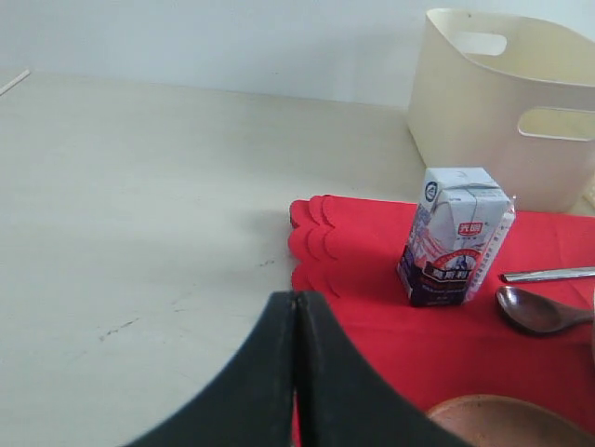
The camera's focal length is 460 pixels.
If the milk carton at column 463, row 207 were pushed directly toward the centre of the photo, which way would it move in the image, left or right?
left
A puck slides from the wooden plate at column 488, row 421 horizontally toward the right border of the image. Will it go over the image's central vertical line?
no
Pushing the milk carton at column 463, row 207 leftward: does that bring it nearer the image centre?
yes
